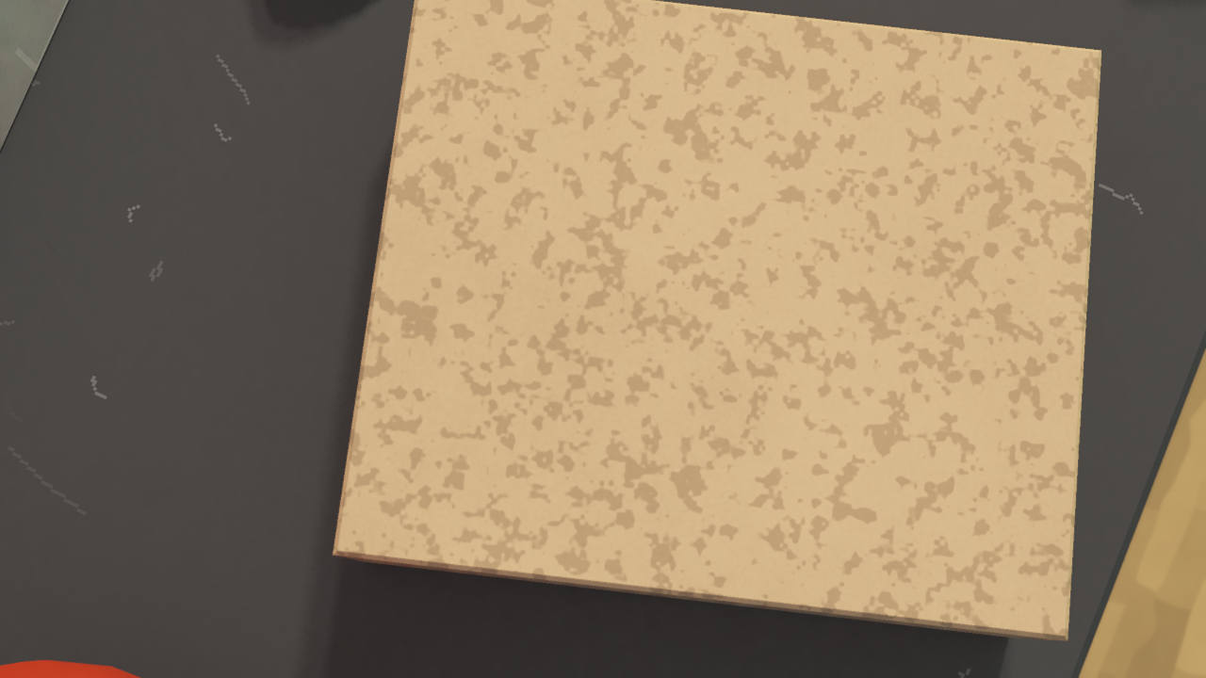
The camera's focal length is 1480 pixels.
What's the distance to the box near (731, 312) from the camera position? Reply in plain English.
It's 0.255 meters away.
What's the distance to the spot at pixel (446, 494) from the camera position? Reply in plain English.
It's 0.249 meters away.
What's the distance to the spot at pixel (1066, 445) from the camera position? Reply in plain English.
It's 0.251 meters away.
